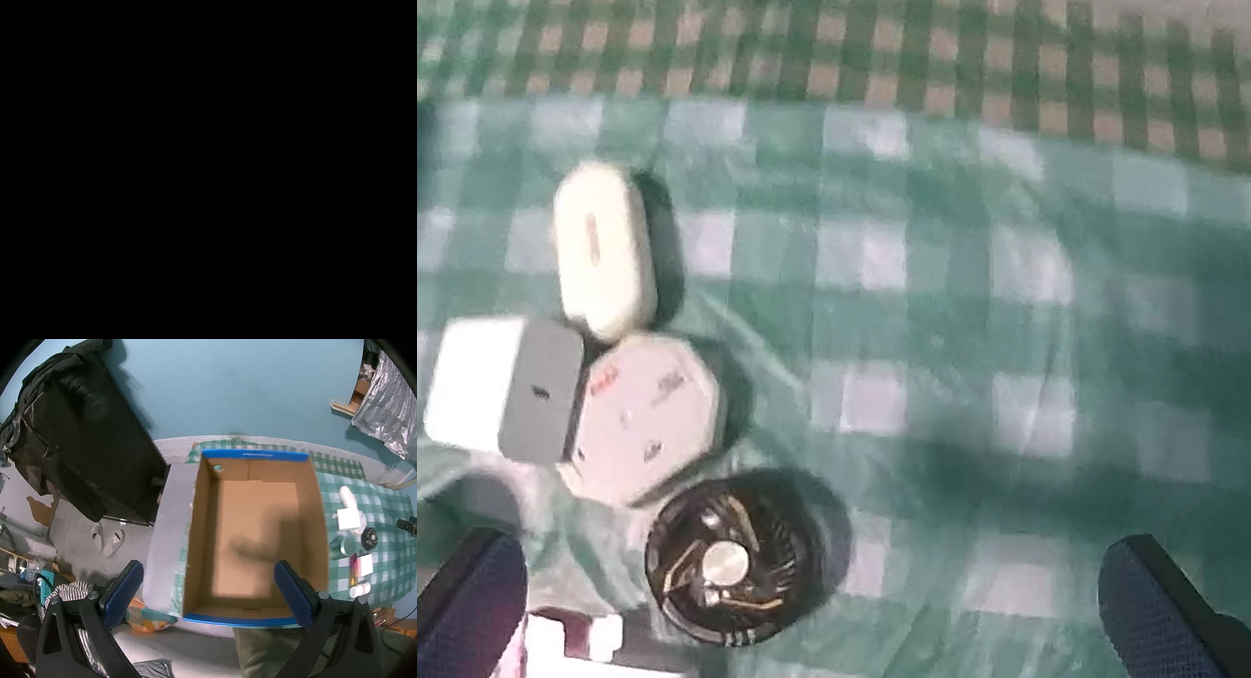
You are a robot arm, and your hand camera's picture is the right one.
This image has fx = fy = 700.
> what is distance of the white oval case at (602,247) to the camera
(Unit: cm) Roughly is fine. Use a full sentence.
The distance between the lens and the white oval case at (602,247) is 25 cm.
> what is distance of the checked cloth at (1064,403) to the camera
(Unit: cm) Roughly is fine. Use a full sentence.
The distance between the lens and the checked cloth at (1064,403) is 26 cm.
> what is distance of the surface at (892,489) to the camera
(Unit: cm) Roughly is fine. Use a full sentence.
The distance between the lens and the surface at (892,489) is 25 cm.
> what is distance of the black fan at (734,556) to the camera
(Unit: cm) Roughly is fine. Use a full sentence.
The distance between the lens and the black fan at (734,556) is 22 cm.
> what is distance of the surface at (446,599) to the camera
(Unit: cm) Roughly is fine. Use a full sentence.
The distance between the lens and the surface at (446,599) is 8 cm.
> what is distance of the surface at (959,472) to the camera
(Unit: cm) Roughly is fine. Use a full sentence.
The distance between the lens and the surface at (959,472) is 25 cm.
